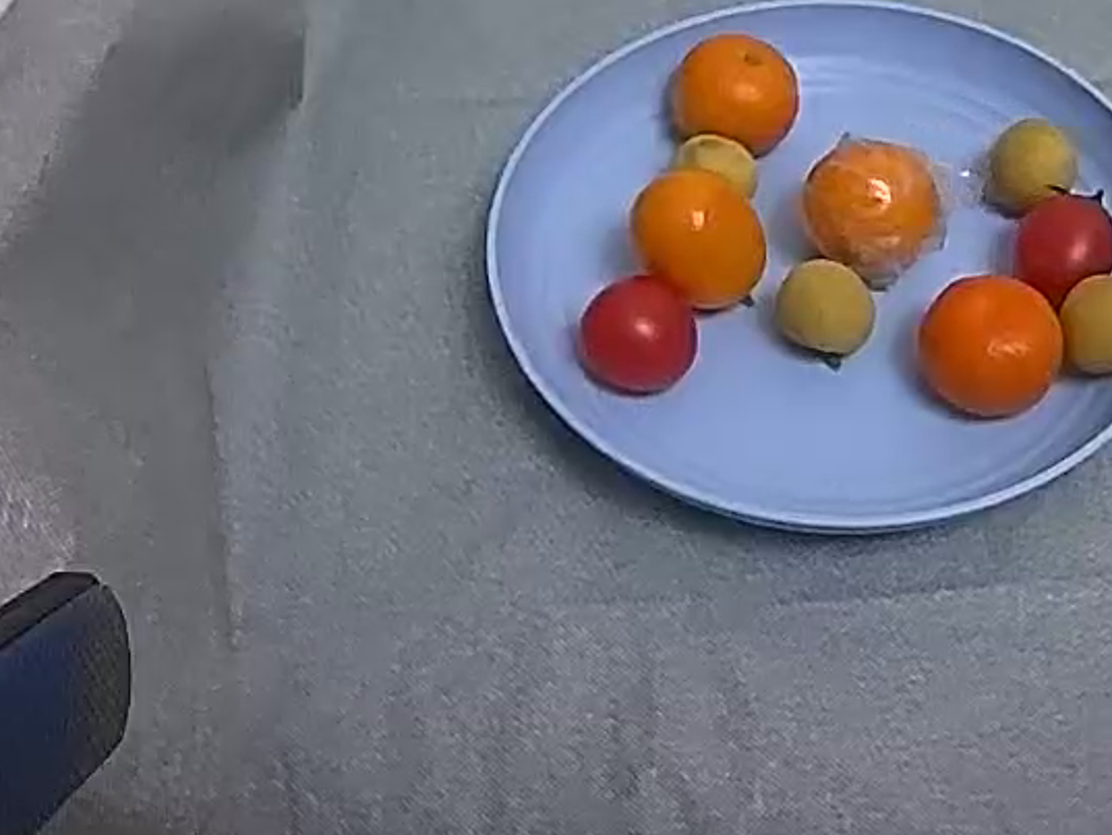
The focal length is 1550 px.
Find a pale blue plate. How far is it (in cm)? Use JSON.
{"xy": [769, 438], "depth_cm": 40.4}
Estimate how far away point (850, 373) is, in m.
0.417
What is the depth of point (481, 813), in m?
0.342
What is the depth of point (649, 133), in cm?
47.5
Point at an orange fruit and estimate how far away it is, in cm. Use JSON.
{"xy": [988, 342], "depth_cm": 39.3}
